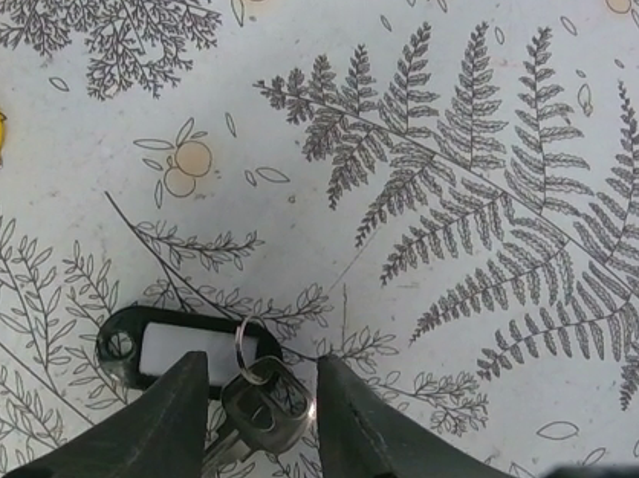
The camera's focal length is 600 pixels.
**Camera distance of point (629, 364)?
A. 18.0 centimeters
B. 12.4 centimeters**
A

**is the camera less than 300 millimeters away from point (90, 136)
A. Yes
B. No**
A

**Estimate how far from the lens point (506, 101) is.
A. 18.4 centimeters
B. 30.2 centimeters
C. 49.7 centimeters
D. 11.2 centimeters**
A

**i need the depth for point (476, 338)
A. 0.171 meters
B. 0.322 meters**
A

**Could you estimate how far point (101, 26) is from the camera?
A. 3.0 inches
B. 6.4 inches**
B

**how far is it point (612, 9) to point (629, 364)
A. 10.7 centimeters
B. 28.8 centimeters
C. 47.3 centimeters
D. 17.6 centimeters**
A

